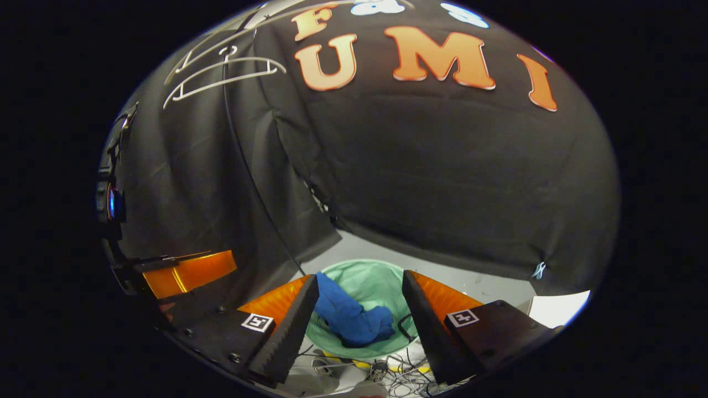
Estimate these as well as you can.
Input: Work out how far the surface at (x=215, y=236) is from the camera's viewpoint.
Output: ~29.6 inches
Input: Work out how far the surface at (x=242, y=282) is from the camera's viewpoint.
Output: ~33.9 inches
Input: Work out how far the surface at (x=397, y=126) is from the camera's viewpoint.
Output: ~24.7 inches
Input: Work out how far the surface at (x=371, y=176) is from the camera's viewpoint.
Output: ~33.4 inches
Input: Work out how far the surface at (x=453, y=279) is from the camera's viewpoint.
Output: ~34.0 inches
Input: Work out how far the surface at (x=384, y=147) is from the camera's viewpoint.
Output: ~28.2 inches
